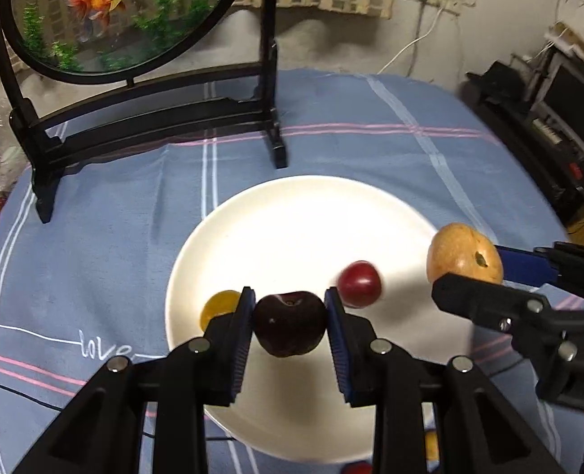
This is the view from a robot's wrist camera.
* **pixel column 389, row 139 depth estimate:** 0.361 metres.
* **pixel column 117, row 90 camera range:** 0.249 metres.
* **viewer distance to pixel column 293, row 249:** 0.259 metres.
